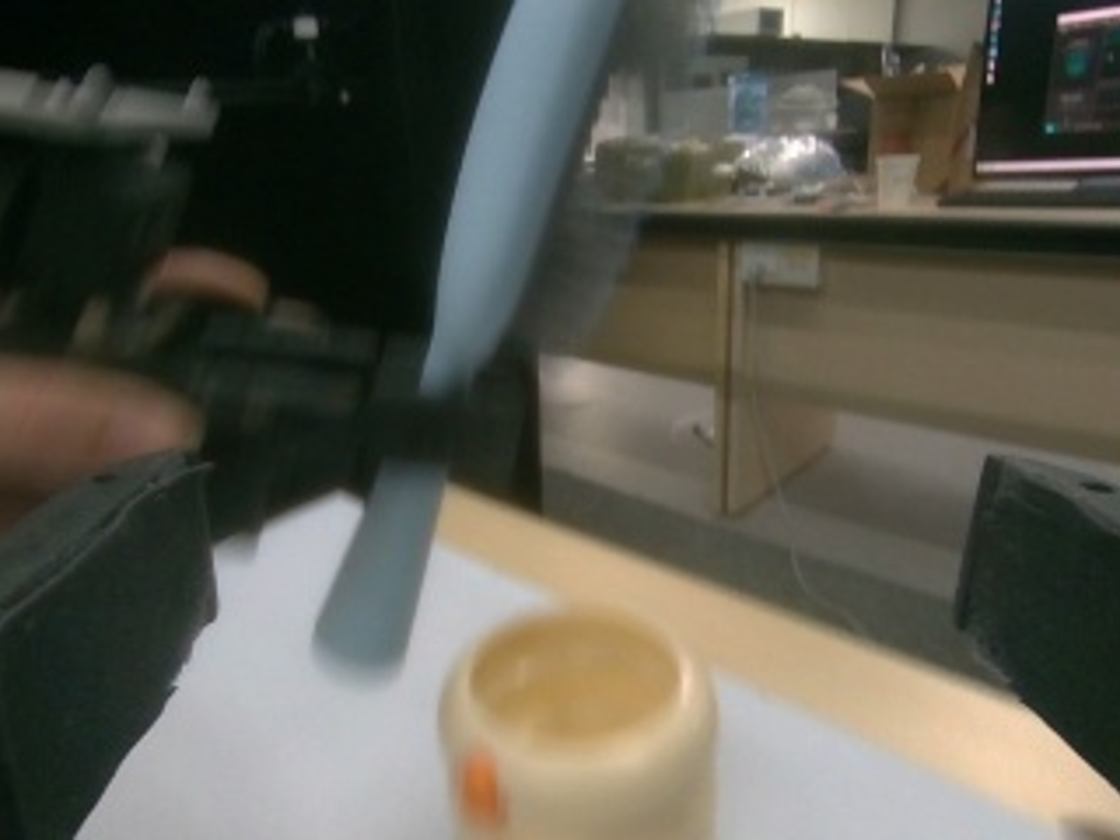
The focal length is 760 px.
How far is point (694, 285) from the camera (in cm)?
176.5
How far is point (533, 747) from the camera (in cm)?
24.6
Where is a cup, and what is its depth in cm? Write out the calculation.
Position in the image: (579, 708)
Endpoints: (442, 724), (715, 724)
Size in the image = 715 − 442 = 273 px
Actual size ≈ 9.5 cm
Distance from the camera = focal length × actual size ÷ size in the image = 760 × 9.5 ÷ 273 = 26.4 cm
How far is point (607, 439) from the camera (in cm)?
241.9
